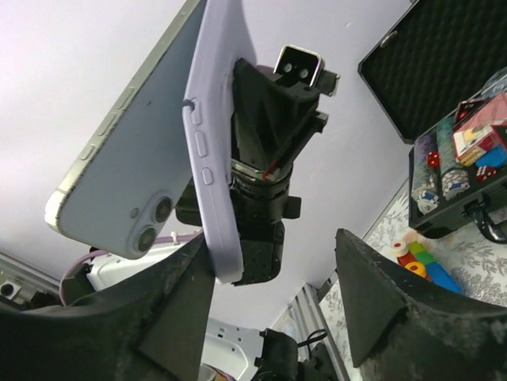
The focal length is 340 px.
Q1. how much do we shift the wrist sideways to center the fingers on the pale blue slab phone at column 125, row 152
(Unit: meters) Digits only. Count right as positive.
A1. -0.062

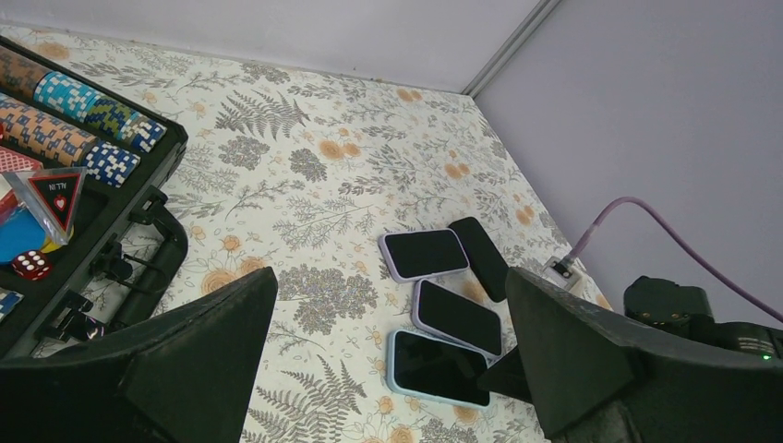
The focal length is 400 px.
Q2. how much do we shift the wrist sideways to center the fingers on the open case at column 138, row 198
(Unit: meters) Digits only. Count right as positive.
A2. -0.235

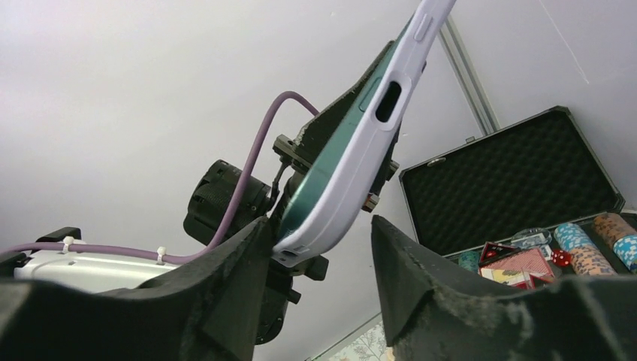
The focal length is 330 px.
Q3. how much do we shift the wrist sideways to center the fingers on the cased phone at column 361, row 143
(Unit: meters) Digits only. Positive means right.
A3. 0.013

